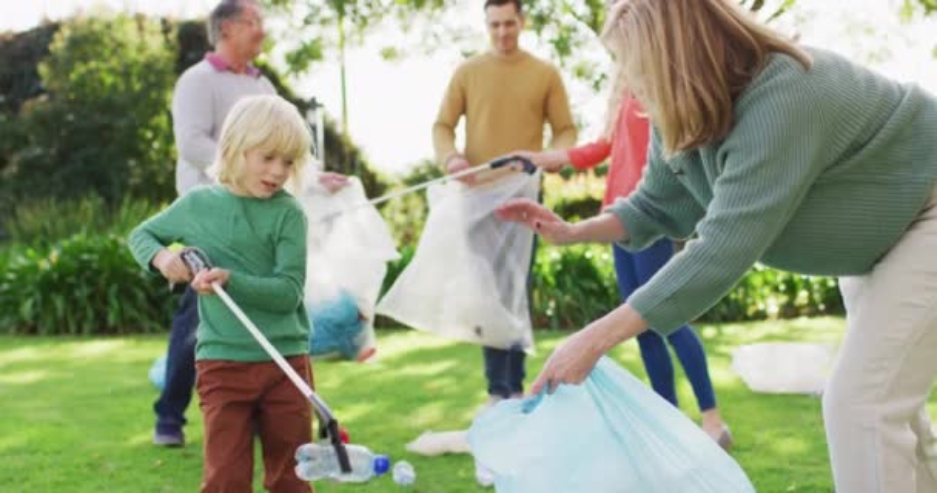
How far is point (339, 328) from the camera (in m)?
4.090
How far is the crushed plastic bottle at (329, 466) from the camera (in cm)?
245.3
